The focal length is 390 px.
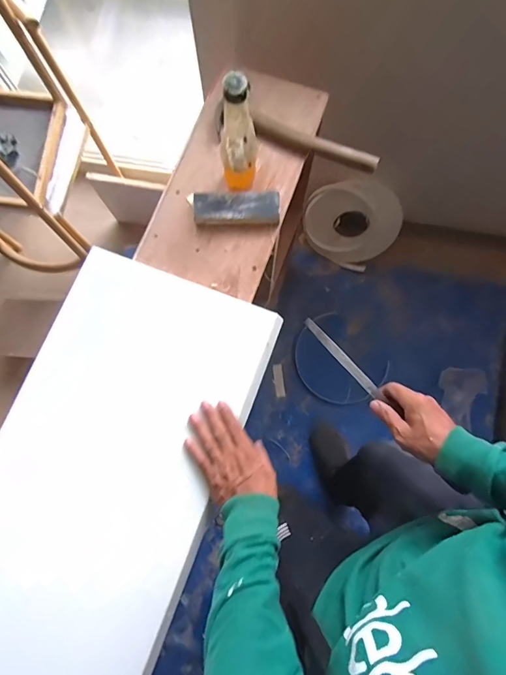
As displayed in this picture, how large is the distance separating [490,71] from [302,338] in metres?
0.930

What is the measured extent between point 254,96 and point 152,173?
90.7 centimetres

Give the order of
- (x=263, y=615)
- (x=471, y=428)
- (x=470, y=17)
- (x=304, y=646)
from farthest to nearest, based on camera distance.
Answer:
(x=471, y=428)
(x=470, y=17)
(x=304, y=646)
(x=263, y=615)

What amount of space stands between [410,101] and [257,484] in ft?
4.317

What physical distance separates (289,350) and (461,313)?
677 mm

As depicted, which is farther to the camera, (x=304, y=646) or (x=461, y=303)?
(x=461, y=303)

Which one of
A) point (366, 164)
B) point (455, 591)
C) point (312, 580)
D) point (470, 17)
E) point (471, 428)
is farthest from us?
point (471, 428)

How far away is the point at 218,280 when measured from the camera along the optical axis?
2.040ft

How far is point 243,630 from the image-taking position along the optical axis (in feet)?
1.201

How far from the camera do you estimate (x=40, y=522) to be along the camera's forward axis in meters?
0.822

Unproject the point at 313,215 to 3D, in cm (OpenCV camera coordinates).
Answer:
(21.5, -43.2, 136.1)

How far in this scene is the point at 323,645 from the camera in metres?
0.495

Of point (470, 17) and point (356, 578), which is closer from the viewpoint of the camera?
point (356, 578)

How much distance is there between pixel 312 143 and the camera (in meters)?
0.659

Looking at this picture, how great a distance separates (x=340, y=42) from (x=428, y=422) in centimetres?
124.9

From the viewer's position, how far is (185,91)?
1.658 metres

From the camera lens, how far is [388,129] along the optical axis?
137.1 cm

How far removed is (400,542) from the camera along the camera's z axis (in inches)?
19.61

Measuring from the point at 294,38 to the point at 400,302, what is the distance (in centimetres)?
98.2

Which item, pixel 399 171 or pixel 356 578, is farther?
pixel 399 171

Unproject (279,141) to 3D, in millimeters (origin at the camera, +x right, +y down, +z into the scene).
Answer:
(46, -339, 670)

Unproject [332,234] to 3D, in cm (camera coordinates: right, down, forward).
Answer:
(28.9, -37.5, 140.6)

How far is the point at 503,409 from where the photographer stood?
1.472 metres
